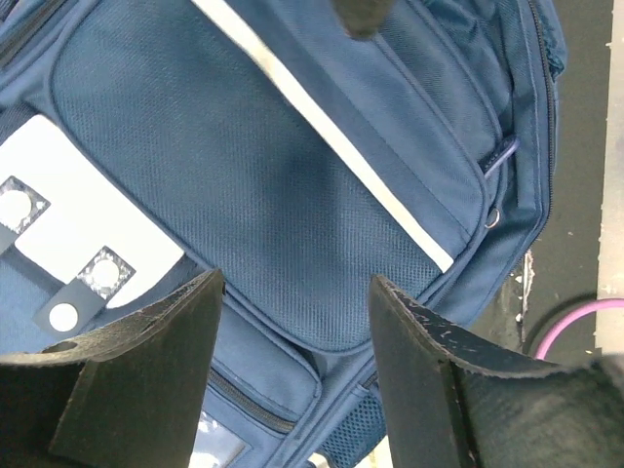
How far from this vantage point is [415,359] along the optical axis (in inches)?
3.25

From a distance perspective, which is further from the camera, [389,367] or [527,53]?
[527,53]

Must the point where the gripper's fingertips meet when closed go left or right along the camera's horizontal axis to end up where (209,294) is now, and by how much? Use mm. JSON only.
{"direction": "left", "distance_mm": 28}

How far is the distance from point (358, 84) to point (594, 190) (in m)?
0.21

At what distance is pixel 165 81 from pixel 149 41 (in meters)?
0.02

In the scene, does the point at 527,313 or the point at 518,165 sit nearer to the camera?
the point at 518,165

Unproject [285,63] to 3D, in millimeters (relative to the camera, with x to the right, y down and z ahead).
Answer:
(-13, -87, 191)

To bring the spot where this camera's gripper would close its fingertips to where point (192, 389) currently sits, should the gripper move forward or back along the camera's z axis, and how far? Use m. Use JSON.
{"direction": "back", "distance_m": 0.036}

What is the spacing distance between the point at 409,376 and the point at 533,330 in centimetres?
26.9

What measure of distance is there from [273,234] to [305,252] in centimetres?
2.1

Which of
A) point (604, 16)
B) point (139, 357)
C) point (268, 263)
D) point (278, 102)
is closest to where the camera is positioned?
point (139, 357)

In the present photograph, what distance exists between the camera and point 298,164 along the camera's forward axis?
0.682 feet

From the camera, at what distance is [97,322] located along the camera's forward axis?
22.2cm

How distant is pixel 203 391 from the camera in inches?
4.91

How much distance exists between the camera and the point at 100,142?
7.84 inches

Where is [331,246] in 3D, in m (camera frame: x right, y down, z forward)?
(0.012, 0.006, 0.220)

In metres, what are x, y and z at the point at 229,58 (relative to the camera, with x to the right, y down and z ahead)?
(-0.041, -0.090, 0.193)

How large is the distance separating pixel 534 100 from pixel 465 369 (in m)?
0.20

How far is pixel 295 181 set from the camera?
210mm

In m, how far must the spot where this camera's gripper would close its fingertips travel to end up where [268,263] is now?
0.07

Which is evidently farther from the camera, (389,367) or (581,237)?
(581,237)

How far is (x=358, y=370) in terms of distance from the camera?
0.25 metres

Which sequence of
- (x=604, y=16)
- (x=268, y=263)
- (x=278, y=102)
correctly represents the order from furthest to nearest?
(x=604, y=16) → (x=268, y=263) → (x=278, y=102)

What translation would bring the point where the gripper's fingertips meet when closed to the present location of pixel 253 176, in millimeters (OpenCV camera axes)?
(-26, -50, 59)

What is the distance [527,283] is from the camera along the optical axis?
297 millimetres

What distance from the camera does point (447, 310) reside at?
0.804ft

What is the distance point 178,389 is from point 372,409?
0.20m
